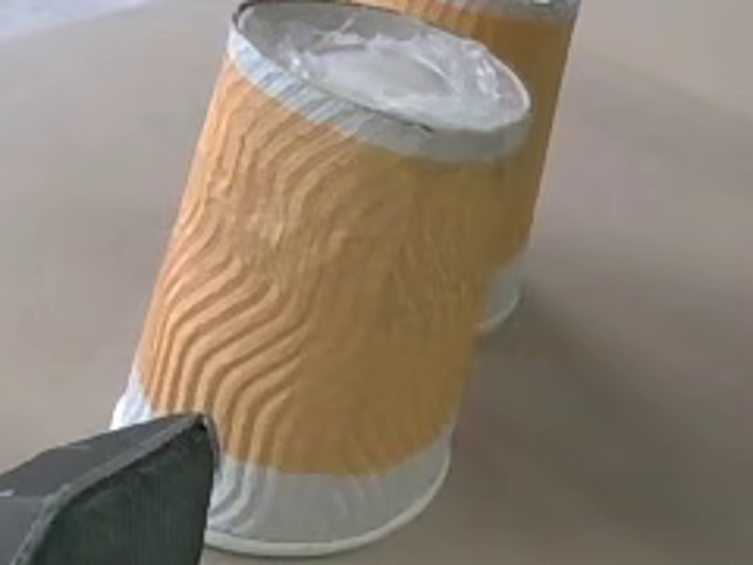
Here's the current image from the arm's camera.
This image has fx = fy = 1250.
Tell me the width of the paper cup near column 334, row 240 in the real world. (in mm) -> 57mm, roughly.
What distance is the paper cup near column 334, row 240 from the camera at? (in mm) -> 208mm, roughly.
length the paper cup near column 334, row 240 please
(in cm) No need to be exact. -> About 10cm, I think.
